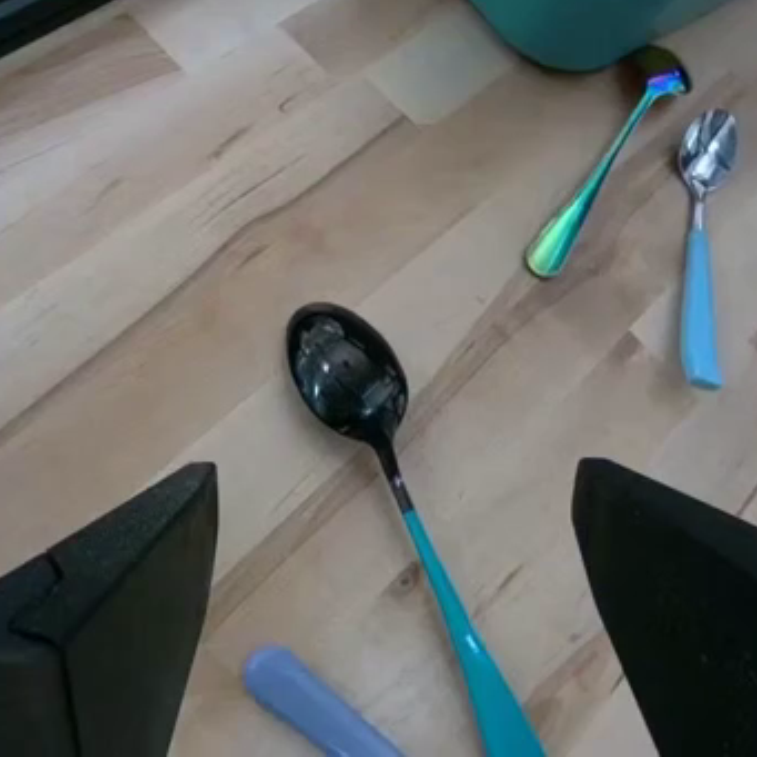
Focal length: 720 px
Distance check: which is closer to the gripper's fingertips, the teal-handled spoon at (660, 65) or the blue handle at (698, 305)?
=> The blue handle.
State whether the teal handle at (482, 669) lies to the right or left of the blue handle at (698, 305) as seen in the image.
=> Left.
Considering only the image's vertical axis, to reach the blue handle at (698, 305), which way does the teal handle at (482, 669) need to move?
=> Up.
